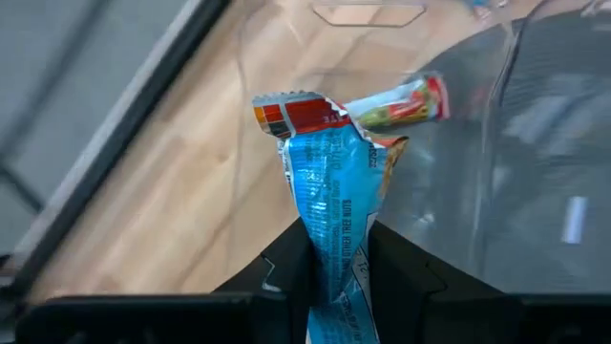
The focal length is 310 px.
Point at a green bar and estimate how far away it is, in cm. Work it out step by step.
Location: (402, 103)
Opposite edges: (393, 87), (400, 125)
Apparent size = sqrt((400 - 393)^2 + (125 - 87)^2) = 39 px
Actual size ≈ 3.3 cm
Depth = focal length * actual size / apparent size = 310 * 3.3 / 39 = 26.2 cm
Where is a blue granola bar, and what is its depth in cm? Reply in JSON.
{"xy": [329, 206], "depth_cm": 8.1}
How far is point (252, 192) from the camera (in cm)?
31.5
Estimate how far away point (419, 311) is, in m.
0.062
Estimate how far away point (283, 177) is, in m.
0.308
